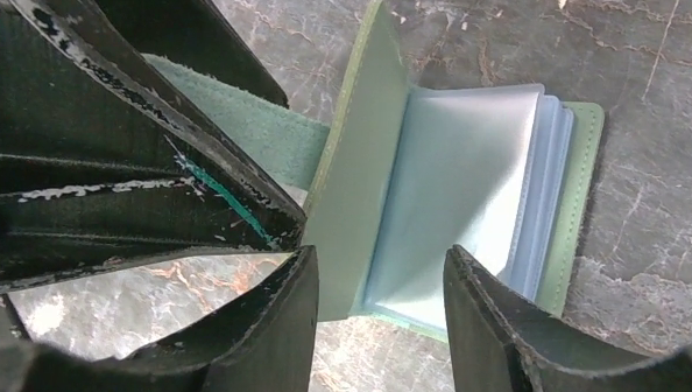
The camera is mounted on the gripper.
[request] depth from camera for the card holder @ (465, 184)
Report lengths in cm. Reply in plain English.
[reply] Seen from the camera, the card holder @ (465, 184) lies at a depth of 19.9 centimetres.
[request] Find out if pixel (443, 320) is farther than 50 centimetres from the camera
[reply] no
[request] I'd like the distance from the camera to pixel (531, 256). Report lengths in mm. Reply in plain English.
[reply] The z-distance from the camera to pixel (531, 256) is 190 millimetres.
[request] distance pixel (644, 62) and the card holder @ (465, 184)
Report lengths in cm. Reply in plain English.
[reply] The vector from pixel (644, 62) to the card holder @ (465, 184) has a length of 8.3 centimetres.
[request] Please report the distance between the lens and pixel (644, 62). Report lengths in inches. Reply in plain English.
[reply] The z-distance from the camera to pixel (644, 62) is 7.2 inches.
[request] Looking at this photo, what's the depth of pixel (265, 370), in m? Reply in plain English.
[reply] The distance from the camera to pixel (265, 370) is 0.077 metres.
